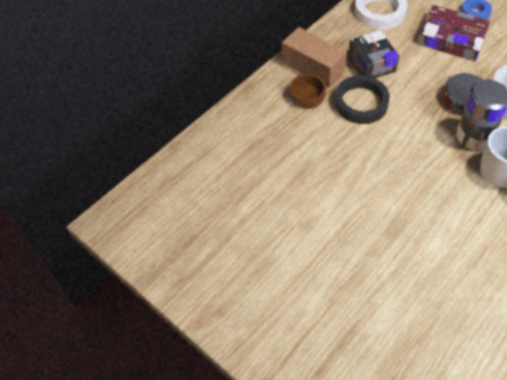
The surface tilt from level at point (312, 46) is 0 degrees.
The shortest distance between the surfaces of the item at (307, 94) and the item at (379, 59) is 83 millimetres.
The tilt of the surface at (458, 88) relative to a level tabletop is 0 degrees.
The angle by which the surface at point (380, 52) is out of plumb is 89 degrees.
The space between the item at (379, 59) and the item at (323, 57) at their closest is 24 millimetres.
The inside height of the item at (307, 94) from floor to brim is 23 millimetres.
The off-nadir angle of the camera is 33 degrees.
